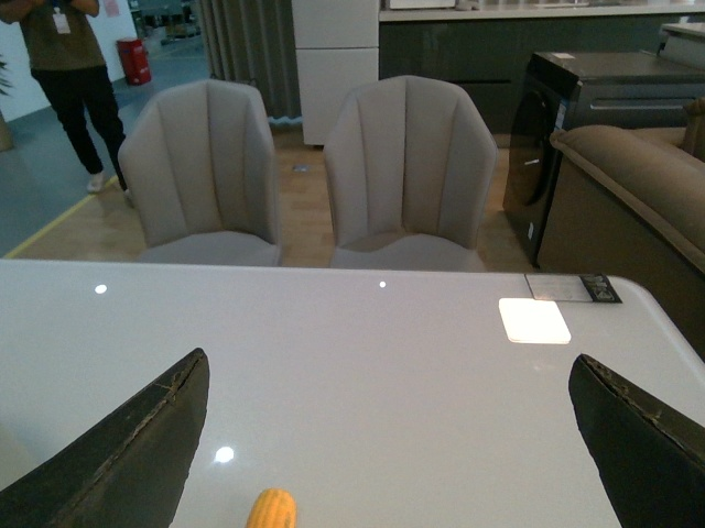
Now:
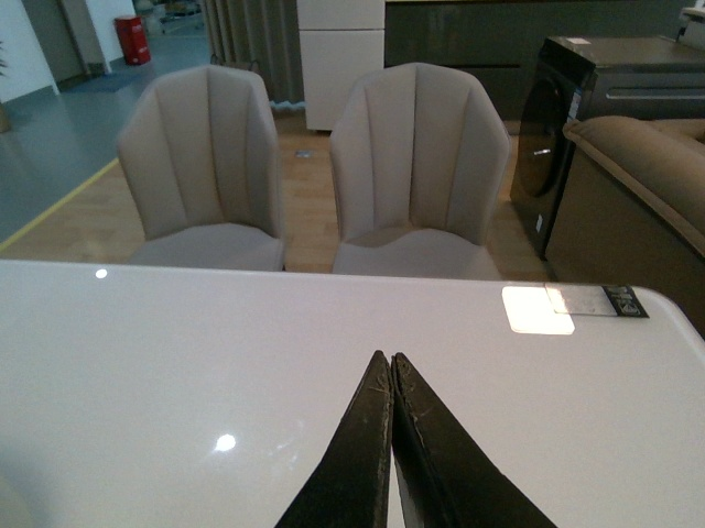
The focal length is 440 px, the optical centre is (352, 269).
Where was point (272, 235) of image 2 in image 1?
[269, 242]
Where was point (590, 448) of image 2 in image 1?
[565, 418]
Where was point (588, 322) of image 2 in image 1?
[566, 308]
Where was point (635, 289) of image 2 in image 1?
[610, 278]
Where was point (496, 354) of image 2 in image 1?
[479, 338]
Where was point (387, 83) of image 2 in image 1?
[378, 94]
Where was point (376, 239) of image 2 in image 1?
[370, 244]
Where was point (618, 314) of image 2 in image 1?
[593, 300]
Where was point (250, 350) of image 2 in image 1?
[247, 337]
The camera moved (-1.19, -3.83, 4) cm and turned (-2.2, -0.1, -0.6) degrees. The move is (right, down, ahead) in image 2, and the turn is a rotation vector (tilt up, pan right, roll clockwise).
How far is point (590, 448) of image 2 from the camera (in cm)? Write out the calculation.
Same point in image 1: (565, 418)
Lens distortion: small
With the camera's turn undone = (565, 418) rotated by (2.2, 0.1, 0.6) degrees = (562, 402)
Disparity in y = 402 - 448 = -46 px
Pixels from centre = 402 - 269 = 133 px
Depth = (focal length * move down - pixels from centre * move ahead) / disparity = (440 * (-3.83) - 133 * 4) / (-46) = (-1685.2 - 532) / (-46) = -2217.2 / (-46) = 48.2 cm
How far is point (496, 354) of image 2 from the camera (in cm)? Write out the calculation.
Same point in image 1: (479, 338)
Lens distortion: small
With the camera's turn undone = (479, 338) rotated by (2.2, 0.1, 0.6) degrees = (479, 322)
Disparity in y = 322 - 354 = -32 px
Pixels from centre = 322 - 269 = 53 px
Depth = (focal length * move down - pixels from centre * move ahead) / disparity = (440 * (-3.83) - 53 * 4) / (-32) = (-1685.2 - 212) / (-32) = -1897.2 / (-32) = 59.3 cm
